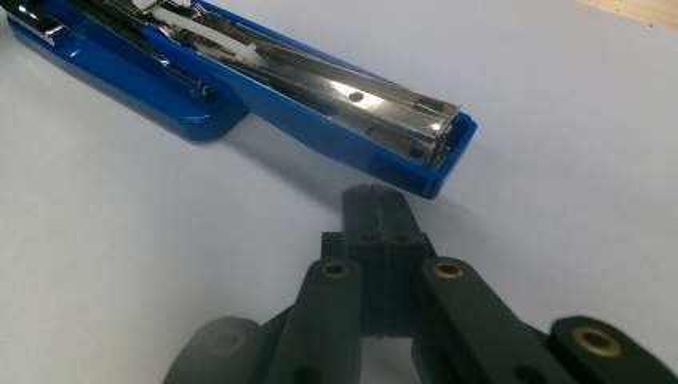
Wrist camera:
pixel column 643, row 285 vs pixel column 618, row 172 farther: pixel column 618, row 172
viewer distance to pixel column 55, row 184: 0.125 metres
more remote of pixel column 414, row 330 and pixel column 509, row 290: pixel column 509, row 290
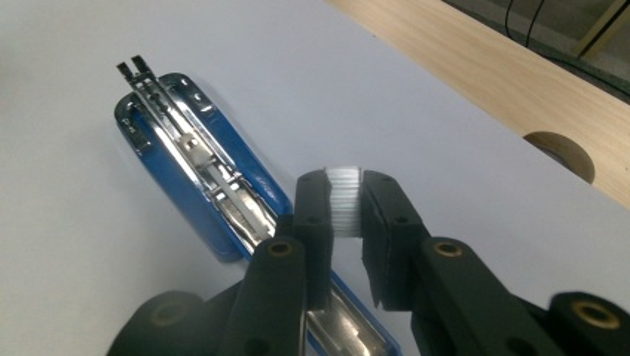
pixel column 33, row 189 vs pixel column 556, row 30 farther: pixel column 556, row 30
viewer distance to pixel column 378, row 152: 0.201 metres
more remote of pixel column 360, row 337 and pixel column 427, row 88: pixel column 427, row 88
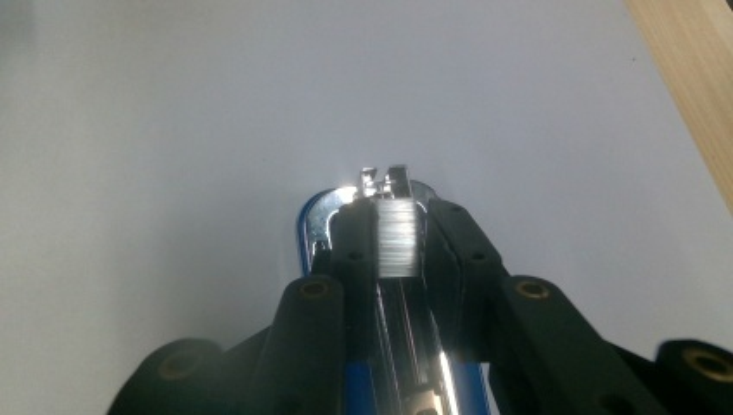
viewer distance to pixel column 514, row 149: 0.169 metres
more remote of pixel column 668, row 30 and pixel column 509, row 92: pixel column 668, row 30
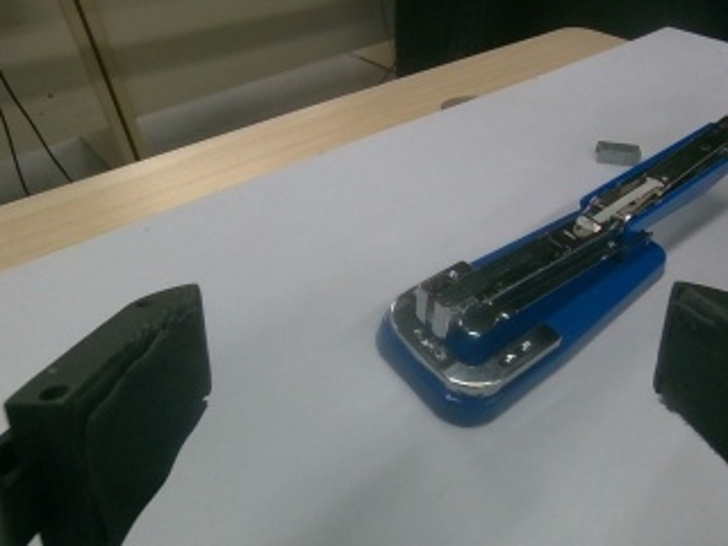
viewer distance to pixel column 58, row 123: 1.177 metres
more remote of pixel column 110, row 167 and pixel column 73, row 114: pixel column 110, row 167
